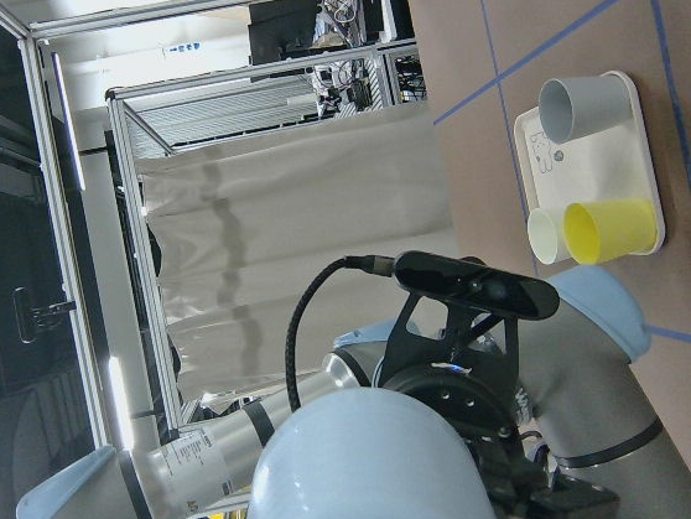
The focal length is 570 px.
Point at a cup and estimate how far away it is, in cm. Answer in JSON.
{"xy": [585, 105], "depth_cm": 63.6}
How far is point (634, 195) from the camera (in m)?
0.68
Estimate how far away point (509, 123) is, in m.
0.99
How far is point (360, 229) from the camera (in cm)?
195.5
